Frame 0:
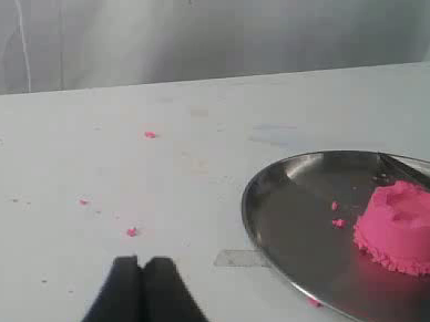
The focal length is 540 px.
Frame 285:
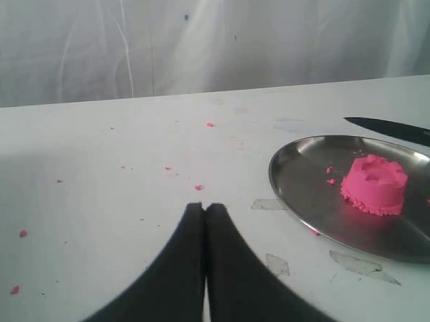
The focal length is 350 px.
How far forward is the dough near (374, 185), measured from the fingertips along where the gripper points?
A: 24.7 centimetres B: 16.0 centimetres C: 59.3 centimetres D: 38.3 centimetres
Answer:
A
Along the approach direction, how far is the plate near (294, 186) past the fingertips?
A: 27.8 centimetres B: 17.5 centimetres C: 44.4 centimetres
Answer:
A
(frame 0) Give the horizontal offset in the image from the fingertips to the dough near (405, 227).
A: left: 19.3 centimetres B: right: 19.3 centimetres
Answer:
B
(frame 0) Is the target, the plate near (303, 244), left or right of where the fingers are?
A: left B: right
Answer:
B
